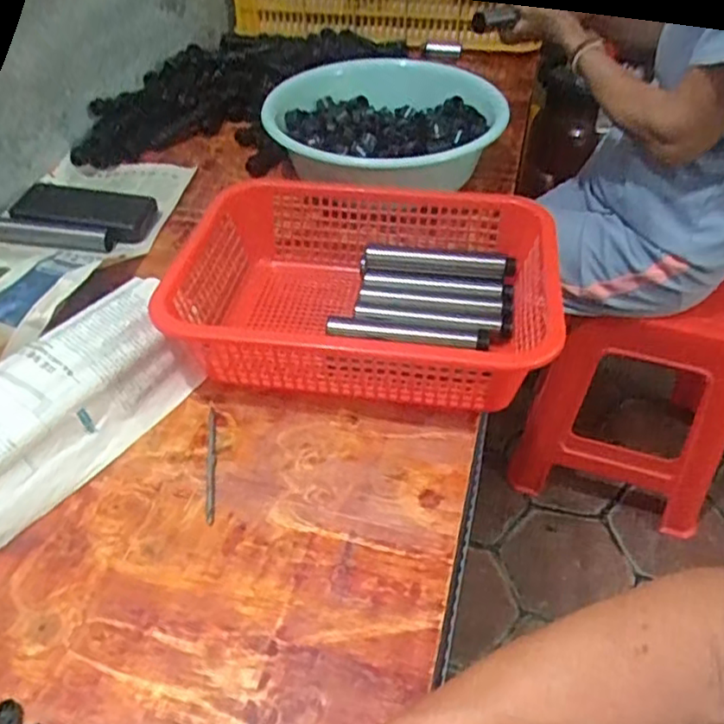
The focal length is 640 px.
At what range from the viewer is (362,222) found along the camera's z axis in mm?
678

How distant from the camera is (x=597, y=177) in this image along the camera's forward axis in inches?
37.23

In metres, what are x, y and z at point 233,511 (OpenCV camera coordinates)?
(-0.098, 0.114, 0.490)

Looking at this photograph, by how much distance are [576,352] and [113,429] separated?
750mm

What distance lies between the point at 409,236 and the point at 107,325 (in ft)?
1.05

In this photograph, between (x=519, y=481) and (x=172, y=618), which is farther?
(x=519, y=481)

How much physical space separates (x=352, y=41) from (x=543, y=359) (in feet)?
2.53

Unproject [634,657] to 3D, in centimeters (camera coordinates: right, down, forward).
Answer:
(13.5, 14.7, 32.0)

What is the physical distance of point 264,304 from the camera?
66.1 centimetres

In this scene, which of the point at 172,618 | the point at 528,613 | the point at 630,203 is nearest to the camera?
the point at 172,618

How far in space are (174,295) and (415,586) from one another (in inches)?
12.20

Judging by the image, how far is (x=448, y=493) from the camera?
19.83 inches

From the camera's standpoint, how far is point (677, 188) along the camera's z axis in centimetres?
81.8

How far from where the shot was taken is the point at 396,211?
2.192 ft

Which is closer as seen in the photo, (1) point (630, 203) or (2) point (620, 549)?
(1) point (630, 203)

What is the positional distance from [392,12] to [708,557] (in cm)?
112.4

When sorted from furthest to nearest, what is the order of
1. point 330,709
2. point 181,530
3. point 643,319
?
point 643,319, point 181,530, point 330,709

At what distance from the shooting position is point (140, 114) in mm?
918

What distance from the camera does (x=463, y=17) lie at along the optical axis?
107.4cm

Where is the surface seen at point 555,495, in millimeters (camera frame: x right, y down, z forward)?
(378, 261, 1261)

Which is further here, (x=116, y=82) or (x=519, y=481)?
(x=519, y=481)

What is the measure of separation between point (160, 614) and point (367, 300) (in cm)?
33.7

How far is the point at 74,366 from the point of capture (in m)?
0.52
